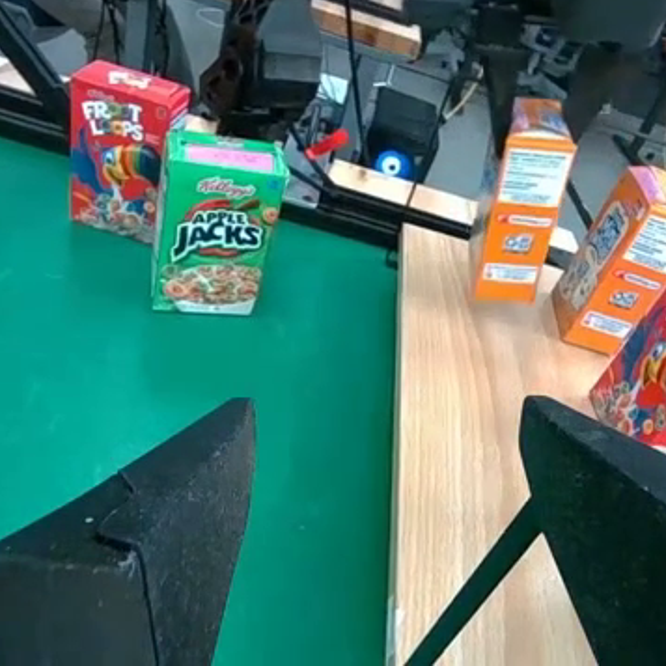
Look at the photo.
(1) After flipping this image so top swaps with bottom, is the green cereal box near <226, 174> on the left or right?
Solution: Left
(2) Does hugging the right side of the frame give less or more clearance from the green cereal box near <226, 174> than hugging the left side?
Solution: More
